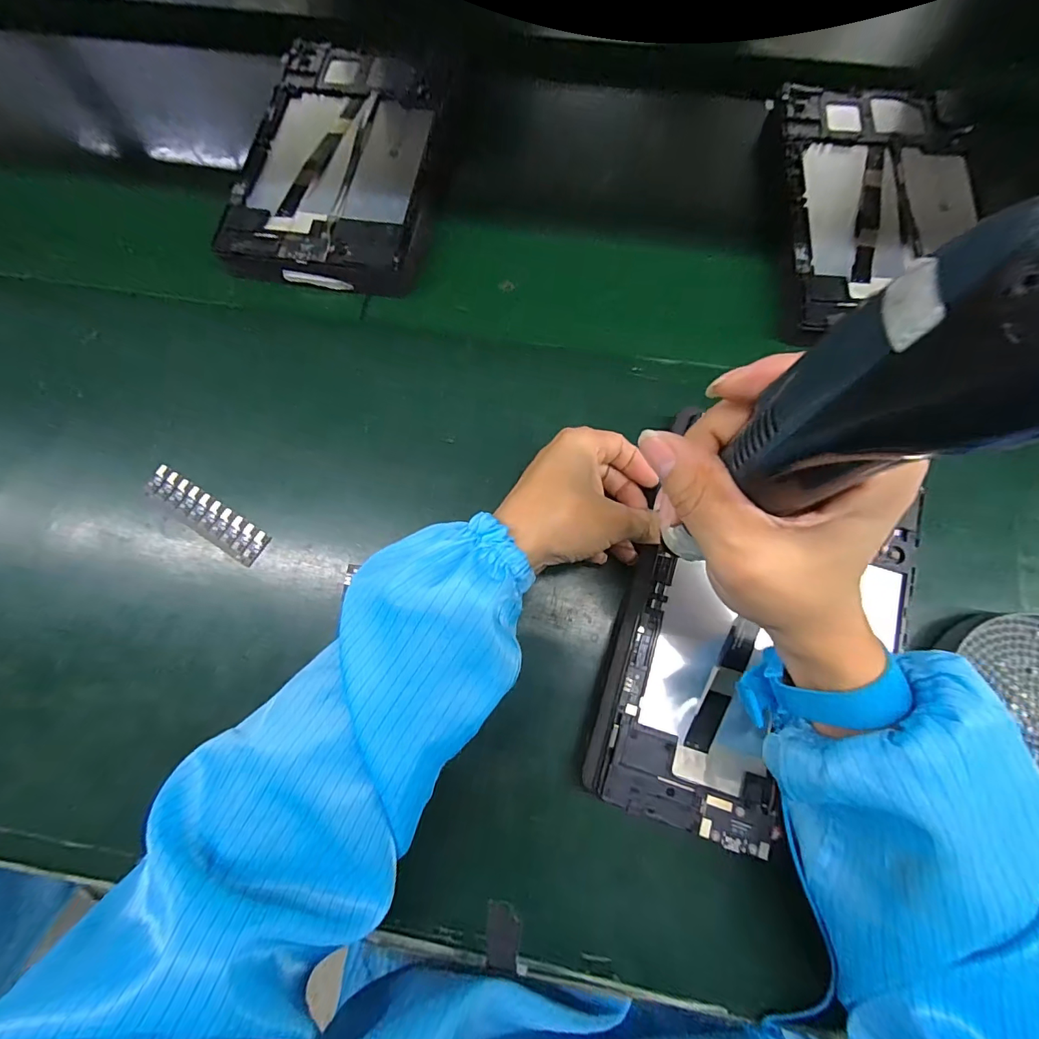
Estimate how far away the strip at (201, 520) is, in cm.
30.9
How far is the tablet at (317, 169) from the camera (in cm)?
36.9
